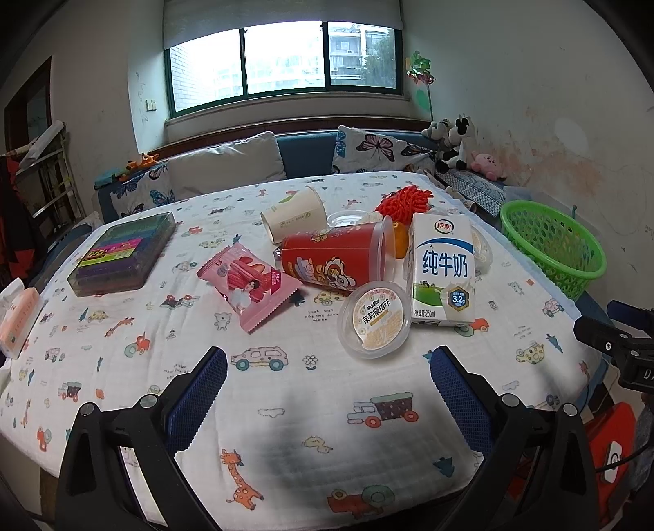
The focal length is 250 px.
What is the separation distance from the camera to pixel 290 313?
0.265 m

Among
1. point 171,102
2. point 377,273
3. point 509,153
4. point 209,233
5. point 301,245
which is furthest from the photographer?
point 171,102

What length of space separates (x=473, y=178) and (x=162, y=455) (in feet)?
4.769

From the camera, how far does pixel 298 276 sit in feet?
0.916

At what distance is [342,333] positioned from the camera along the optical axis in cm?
22.1

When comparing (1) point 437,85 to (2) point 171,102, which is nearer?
(1) point 437,85

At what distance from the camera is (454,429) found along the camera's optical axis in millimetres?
155

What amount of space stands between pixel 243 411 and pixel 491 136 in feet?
5.277

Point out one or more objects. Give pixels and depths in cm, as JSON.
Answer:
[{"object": "tabletop", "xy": [286, 409], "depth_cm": 18.2}]

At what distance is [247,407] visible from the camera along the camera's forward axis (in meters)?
0.182

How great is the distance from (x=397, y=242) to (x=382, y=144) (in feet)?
3.666

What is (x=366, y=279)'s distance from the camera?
0.232m

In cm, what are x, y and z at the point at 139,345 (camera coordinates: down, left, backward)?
(7.9, 21.6, -22.6)

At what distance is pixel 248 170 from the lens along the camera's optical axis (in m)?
1.107

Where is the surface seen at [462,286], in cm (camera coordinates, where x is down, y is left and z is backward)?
(0.8, -12.6, -20.9)

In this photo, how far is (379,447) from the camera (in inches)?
6.01

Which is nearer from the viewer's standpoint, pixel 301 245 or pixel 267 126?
pixel 301 245

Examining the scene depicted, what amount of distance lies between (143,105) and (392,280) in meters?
1.922
